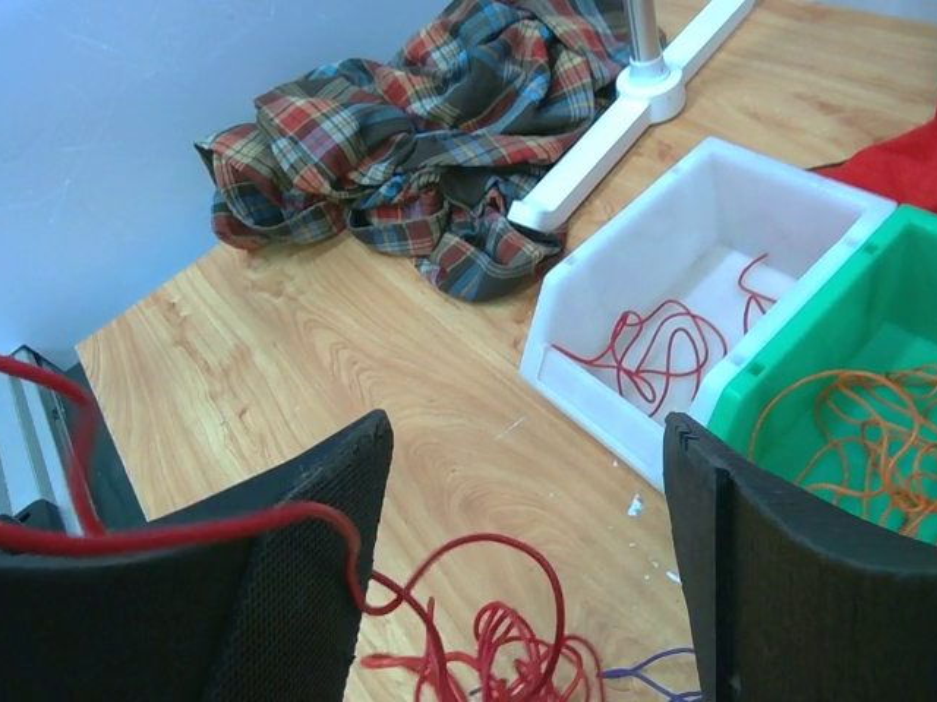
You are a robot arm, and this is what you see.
[INFO] the plaid cloth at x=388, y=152 forward separation from the gripper tips along the approach axis: 35.6 cm
[INFO] tool tip to the white bin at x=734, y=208 along axis: 24.2 cm
[INFO] lateral gap from the jaws to the plaid cloth: left 12.5 cm
[INFO] lateral correction for the white bin: right 11.9 cm
